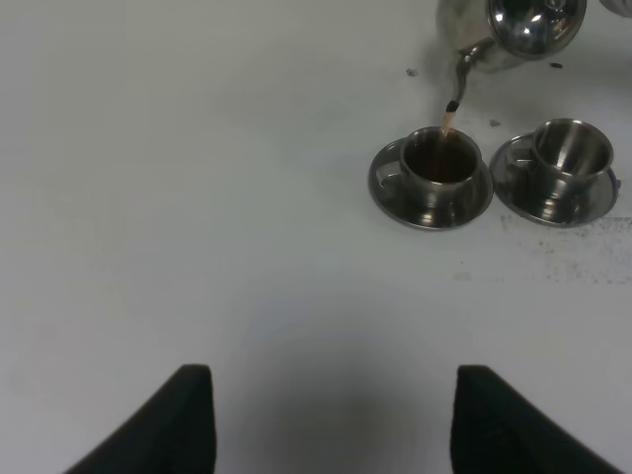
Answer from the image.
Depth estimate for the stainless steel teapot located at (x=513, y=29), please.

37.5 centimeters

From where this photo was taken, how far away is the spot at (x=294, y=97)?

52.3 centimeters

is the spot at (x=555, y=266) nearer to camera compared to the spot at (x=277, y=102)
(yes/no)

Yes

